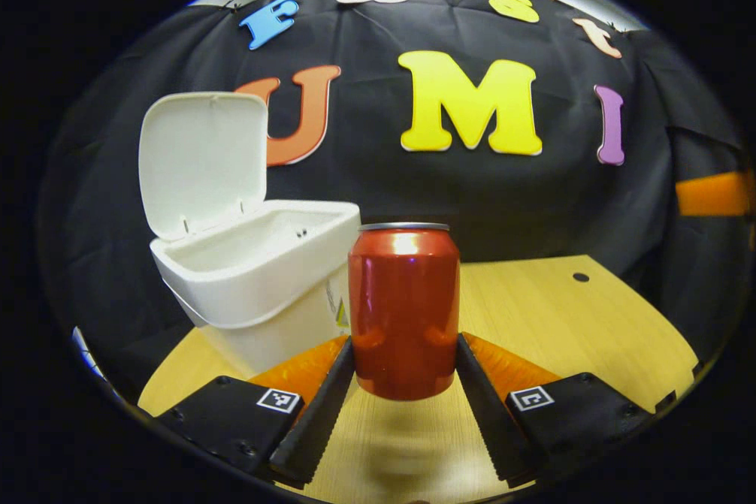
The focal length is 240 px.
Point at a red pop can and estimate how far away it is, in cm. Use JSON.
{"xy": [402, 258], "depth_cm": 10.4}
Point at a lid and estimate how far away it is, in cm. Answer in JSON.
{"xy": [219, 168], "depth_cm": 22.3}
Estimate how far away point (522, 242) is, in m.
0.61
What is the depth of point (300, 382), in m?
0.08
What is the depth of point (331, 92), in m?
0.44
